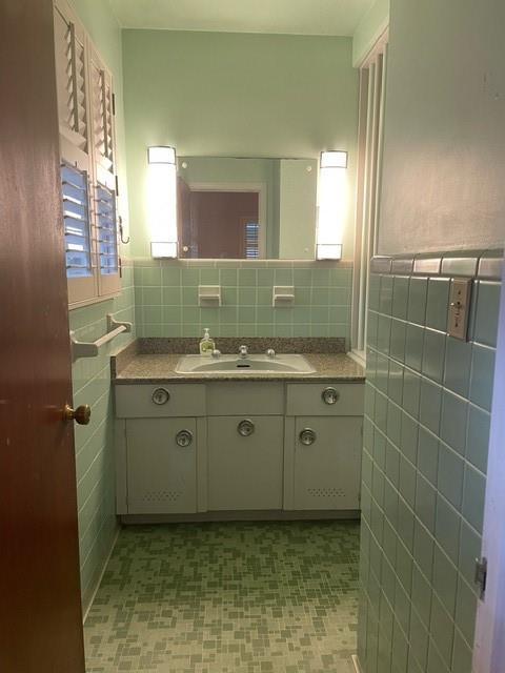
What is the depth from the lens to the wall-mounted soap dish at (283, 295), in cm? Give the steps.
Edges: (272, 296), (295, 296)
Physical size across the view: about 12.8 cm
Size in the image = 295 - 272 = 23 px
Focal length: about 480 px
Depth = focal length * physical size / size in the image = 480 * 12.8 / 23 = 267.1 cm
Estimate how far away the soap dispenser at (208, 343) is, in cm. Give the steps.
Edges: (207, 327), (207, 355)
Physical size across the view: about 15.2 cm
Size in the image = 355 - 327 = 28 px
Depth = focal length * physical size / size in the image = 480 * 15.2 / 28 = 260.6 cm
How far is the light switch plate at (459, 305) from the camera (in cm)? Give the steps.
Edges: (461, 278), (457, 339)
Physical size across the view: about 10.9 cm
Size in the image = sqrt((461 - 457)^2 + (339 - 278)^2) = 61 px
Depth = focal length * physical size / size in the image = 480 * 10.9 / 61 = 85.8 cm
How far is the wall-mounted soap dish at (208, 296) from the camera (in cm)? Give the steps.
Edges: (197, 296), (221, 296)
Physical size across the view: about 13.2 cm
Size in the image = 221 - 197 = 24 px
Depth = focal length * physical size / size in the image = 480 * 13.2 / 24 = 264.0 cm
